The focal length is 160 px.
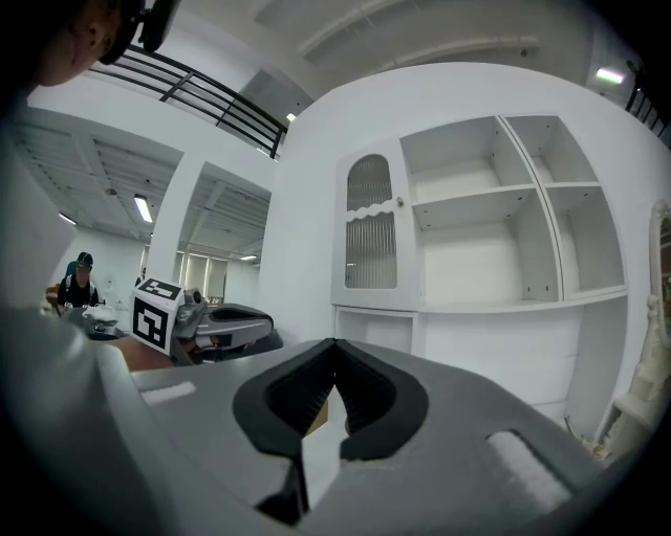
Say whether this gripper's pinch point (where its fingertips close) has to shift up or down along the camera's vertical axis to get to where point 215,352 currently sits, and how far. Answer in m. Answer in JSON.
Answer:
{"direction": "down", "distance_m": 0.079}

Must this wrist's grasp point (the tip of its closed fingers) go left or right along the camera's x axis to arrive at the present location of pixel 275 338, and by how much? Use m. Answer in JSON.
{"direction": "left", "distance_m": 0.334}

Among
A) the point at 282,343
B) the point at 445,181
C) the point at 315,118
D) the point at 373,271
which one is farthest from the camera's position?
the point at 315,118

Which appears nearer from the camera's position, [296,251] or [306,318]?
[306,318]

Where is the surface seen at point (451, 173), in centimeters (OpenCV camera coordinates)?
(51.7, -41.7, 56.2)

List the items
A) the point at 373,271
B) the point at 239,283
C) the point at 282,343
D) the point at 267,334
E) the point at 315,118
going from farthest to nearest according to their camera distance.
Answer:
the point at 239,283 → the point at 315,118 → the point at 282,343 → the point at 373,271 → the point at 267,334

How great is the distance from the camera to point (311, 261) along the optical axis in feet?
3.285

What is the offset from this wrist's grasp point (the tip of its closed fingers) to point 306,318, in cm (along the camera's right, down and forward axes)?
(-18.1, 28.3, 85.1)

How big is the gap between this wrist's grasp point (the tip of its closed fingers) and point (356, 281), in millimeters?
422

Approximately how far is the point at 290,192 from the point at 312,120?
0.964m

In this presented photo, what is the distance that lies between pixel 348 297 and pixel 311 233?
649 mm

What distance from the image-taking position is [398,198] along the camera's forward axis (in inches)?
17.88

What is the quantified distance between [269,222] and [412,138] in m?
1.422

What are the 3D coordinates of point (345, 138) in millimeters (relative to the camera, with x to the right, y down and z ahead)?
(66, -943, 990)

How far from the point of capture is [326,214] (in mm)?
984

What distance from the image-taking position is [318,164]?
1.143 m

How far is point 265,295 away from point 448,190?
148.6 centimetres

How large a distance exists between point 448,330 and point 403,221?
446mm

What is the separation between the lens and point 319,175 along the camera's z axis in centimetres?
110.5

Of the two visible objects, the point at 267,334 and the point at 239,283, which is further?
the point at 239,283

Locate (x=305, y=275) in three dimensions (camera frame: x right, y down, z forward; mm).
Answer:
(-202, 68, 1021)

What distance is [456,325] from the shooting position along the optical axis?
49.2cm

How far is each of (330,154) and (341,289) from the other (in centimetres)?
106.8

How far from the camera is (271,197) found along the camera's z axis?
5.575ft

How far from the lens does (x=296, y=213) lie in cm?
121.7

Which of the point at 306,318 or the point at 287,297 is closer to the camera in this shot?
the point at 306,318

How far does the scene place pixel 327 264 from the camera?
91.1 centimetres
